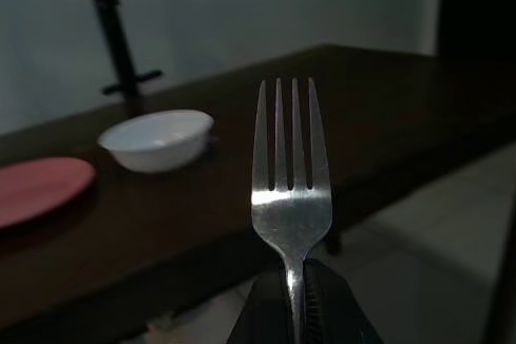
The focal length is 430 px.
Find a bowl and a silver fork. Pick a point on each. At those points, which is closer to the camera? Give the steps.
Bowl: pixel (166, 150), depth ≈ 51.3 cm
Silver fork: pixel (290, 218), depth ≈ 11.3 cm
Compare the depths: 11.3 < 51.3
Closer to the camera: silver fork
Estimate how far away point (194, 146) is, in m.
0.535
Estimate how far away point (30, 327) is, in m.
0.332
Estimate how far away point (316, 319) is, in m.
0.082
